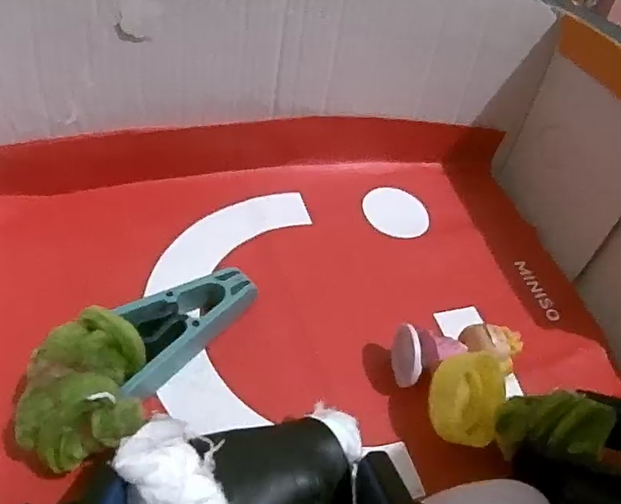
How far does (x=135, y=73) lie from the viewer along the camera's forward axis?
0.17 meters

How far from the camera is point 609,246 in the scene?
0.20 metres

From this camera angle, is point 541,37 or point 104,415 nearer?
point 104,415

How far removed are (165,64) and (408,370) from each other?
5.71 inches

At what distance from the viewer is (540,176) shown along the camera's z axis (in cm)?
23.9

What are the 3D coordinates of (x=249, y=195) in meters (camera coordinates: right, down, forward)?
(-0.026, -0.025, 0.211)

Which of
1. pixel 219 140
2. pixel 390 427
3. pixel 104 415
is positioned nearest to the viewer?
pixel 104 415

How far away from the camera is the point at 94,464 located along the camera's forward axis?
117 mm

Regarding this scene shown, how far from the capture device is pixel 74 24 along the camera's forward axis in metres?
0.15

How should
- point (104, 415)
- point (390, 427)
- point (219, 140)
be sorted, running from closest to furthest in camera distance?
point (104, 415)
point (390, 427)
point (219, 140)

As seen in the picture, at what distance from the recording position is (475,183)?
257 millimetres

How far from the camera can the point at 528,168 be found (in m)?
0.25

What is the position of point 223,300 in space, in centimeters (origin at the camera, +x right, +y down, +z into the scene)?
(-2.8, 1.5, 15.5)

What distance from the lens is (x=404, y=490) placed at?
9.6 cm

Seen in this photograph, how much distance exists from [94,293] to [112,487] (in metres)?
0.09

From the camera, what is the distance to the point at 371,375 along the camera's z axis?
6.34 inches

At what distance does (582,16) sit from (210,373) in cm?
110.9

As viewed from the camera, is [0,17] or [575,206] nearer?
[0,17]

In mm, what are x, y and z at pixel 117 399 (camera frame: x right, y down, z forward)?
(-49, 37, 112)

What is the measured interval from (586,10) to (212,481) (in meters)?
1.34

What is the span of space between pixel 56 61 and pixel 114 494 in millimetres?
153

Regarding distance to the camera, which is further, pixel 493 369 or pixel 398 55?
pixel 398 55

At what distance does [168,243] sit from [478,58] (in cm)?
17.1
